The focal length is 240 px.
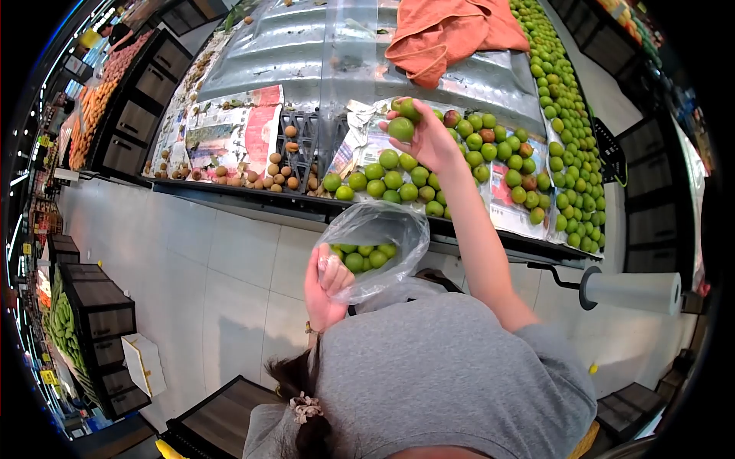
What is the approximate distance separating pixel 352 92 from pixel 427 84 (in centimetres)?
16.7

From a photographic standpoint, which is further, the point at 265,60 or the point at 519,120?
the point at 265,60

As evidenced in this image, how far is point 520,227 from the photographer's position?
42.6 cm

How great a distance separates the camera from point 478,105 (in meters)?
0.43

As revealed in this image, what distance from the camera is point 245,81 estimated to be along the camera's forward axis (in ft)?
1.64

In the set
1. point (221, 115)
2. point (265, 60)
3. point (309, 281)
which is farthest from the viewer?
point (221, 115)

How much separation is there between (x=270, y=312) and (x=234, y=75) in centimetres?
145.4

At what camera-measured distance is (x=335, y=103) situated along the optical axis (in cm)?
49.1

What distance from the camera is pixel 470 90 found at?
41.9 centimetres

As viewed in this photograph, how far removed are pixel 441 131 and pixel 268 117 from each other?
0.43 meters

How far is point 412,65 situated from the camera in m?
0.41

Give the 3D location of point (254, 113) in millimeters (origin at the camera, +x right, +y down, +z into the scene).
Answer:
(-279, -303, 513)

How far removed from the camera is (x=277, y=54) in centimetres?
45.7

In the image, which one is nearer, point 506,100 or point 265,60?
point 506,100

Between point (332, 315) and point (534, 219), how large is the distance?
450mm

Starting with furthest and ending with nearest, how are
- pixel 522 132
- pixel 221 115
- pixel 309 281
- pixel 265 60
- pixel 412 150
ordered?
1. pixel 221 115
2. pixel 265 60
3. pixel 522 132
4. pixel 412 150
5. pixel 309 281

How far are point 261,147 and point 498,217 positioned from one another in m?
0.56

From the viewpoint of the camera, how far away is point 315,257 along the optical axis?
319 mm

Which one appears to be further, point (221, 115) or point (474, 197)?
point (221, 115)

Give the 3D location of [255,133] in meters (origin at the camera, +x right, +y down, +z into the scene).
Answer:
(-0.270, -0.245, 0.519)

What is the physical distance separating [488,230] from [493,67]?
0.40 meters

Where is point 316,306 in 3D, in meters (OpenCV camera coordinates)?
(-0.063, 0.107, 0.312)

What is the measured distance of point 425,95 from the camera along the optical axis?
454 mm
